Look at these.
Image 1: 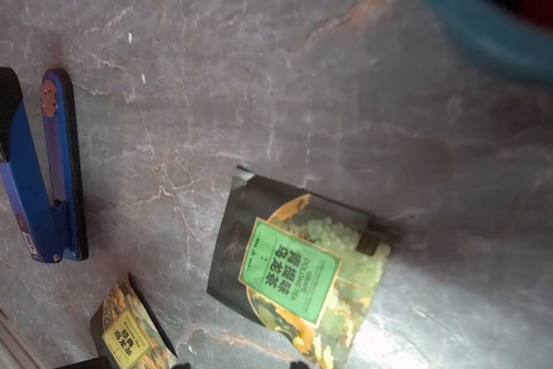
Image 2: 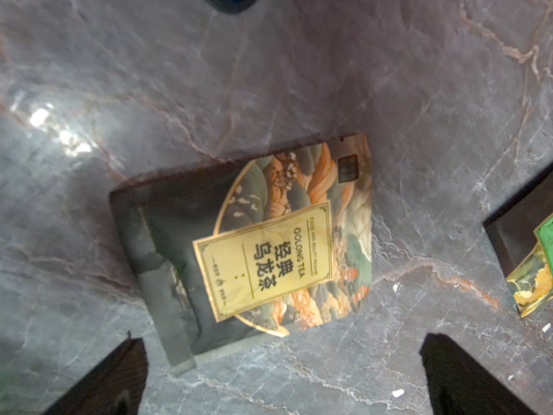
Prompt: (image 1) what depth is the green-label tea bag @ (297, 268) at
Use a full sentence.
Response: The distance from the camera to the green-label tea bag @ (297, 268) is 0.151 m.

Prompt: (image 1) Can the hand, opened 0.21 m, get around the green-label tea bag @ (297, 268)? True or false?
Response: True

